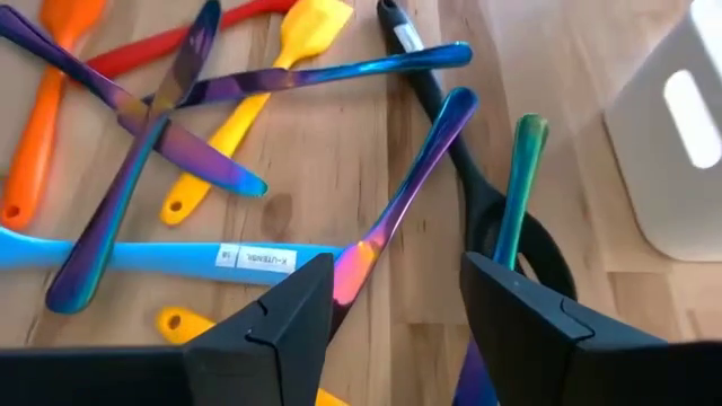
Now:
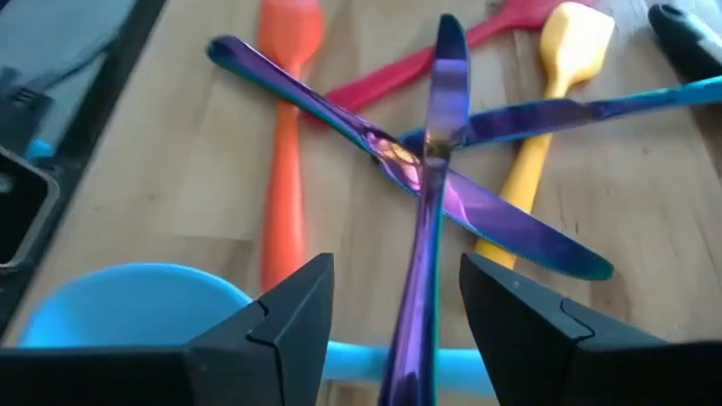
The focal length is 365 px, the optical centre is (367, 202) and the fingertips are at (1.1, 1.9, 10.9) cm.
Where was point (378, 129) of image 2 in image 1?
[123, 89]
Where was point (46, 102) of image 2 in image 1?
out of view
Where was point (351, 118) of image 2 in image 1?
[101, 80]
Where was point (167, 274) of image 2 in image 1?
out of view
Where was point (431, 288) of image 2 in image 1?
[121, 199]
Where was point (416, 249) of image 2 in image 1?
[120, 174]
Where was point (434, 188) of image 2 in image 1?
[149, 131]
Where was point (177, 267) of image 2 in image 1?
out of view
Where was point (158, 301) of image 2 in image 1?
out of view
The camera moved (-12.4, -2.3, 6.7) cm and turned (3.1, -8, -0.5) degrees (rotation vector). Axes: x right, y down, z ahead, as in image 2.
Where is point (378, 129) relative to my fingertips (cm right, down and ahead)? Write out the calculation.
Same point in image 1: (123, 89)
Lens distortion: small
Corrected for the turn = (123, 89) rotated by (-3.1, 8, 0.5) degrees = (194, 116)
Shift in x = 194 - 378 = -184 px
Pixels from centre = 194 - 367 = -173 px
Depth = (focal length * move right - pixels from centre * move ahead) / shift = (365 * (-12.4) - (-173) * 6.7) / (-184) = (-4526 - (-1159.1)) / (-184) = -3366.9 / (-184) = 18.3 cm
Right of the camera = (x - centre x) * depth / focal length = (378 - 367) * 18.3 / 365 = 0.6 cm
Down from the camera = (y - centre y) * depth / focal length = (129 - 202) * 18.3 / 365 = -3.7 cm
Offset = (right, down, depth) - fingertips = (0.6, -3.7, 18.3) - (1.1, 1.9, 10.9) = (-0.5, -5.6, 7.4) cm
Between the fingers? no
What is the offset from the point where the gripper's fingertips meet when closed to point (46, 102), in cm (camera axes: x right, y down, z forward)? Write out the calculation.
Same point in image 1: out of view, so can't triangulate
Depth ≈ 17.6 cm
Right of the camera ≈ -15.7 cm
Down from the camera ≈ -4.9 cm
Offset = (right, down, depth) - fingertips = (-15.7, -4.9, 17.6) - (1.1, 1.9, 10.9) = (-16.8, -6.8, 6.7) cm
Between the fingers? no
